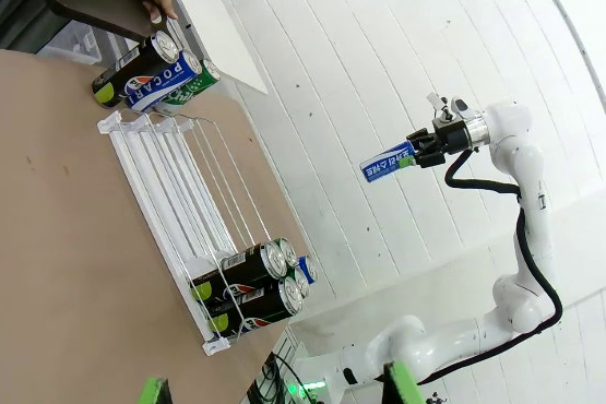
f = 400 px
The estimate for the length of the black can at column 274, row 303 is 14.0 cm.
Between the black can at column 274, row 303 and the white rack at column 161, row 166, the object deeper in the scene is the white rack.
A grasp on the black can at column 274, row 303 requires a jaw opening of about 5.2 cm.
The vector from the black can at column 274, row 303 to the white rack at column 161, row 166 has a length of 29.4 cm.
